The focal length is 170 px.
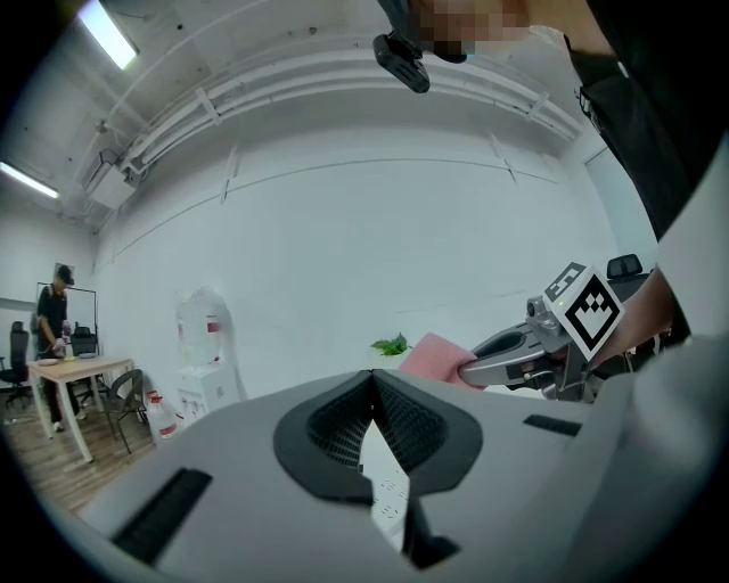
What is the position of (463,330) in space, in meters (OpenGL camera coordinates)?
(0.586, -0.256, -0.968)

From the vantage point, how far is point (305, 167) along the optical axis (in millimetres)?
1097

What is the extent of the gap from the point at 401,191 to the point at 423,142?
24.21 inches

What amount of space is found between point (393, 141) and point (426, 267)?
3.578 ft

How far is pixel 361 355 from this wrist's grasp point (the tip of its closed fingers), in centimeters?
89.9

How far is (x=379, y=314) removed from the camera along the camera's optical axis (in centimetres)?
97.6

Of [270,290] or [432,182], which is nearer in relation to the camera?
[270,290]

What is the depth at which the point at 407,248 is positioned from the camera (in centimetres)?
102.6

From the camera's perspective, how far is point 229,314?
96.5 cm

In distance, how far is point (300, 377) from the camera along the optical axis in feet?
3.038

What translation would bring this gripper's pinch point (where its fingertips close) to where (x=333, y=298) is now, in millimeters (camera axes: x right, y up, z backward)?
(-210, -1, -874)

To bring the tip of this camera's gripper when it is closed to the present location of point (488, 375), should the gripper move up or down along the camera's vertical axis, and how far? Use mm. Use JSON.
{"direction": "down", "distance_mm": 42}

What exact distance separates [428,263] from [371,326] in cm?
51.3

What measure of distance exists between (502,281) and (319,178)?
4.866ft

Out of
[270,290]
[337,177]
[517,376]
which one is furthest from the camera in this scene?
[337,177]

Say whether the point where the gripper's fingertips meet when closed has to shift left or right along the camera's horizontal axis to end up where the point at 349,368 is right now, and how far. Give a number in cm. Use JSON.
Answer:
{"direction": "left", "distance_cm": 11.7}

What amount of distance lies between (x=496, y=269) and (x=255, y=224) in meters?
1.695

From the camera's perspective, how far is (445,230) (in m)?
1.046

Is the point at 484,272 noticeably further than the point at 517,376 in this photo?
Yes

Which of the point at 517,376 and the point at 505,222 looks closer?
the point at 517,376

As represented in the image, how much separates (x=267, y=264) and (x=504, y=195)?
1883 millimetres

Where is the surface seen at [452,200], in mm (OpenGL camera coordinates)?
(603, 632, -1075)

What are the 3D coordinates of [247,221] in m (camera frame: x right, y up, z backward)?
(-0.864, 0.490, -1.042)

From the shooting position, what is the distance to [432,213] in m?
1.059

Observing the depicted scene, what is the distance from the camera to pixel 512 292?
3.293 ft

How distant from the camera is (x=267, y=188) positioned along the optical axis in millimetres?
1075

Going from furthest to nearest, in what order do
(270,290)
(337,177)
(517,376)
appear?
(337,177)
(270,290)
(517,376)
